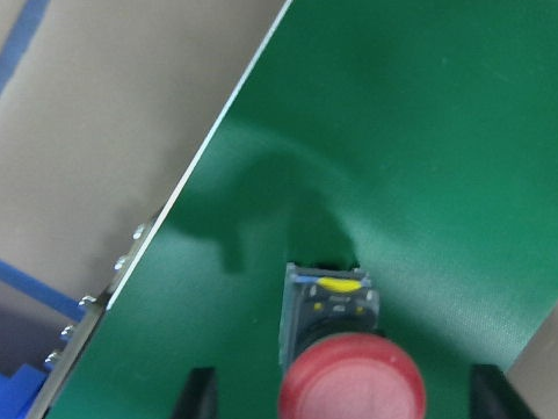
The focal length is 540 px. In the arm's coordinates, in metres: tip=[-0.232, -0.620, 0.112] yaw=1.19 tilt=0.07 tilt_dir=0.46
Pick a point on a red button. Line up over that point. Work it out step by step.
Red button: at (350, 403)
Spot straight below the gripper: (340, 390)
Error right in the picture ≈ 0.001 m
Error up in the picture ≈ 0.005 m, after correcting for the viewing angle (in raw pixels, the point is below the landing spot)
Picture right, in the arm's axes = (cos(yaw), sin(yaw)) = (cos(1.19), sin(1.19)) = (0.372, 0.928)
Picture up, in the arm's axes = (-sin(yaw), cos(yaw)) = (-0.928, 0.372)
Move = error right × picture right + error up × picture up = 0.001 × (0.372, 0.928) + 0.005 × (-0.928, 0.372) = (-0.004, 0.003) m
Goal = tip + move = (-0.232, -0.620) + (-0.004, 0.003) = (-0.236, -0.617) m
Distance to move = √((-0.004)² + 0.003²) = 0.005 m
Lined up before moving (within 0.02 m)? 0.005 < 0.02, so yes
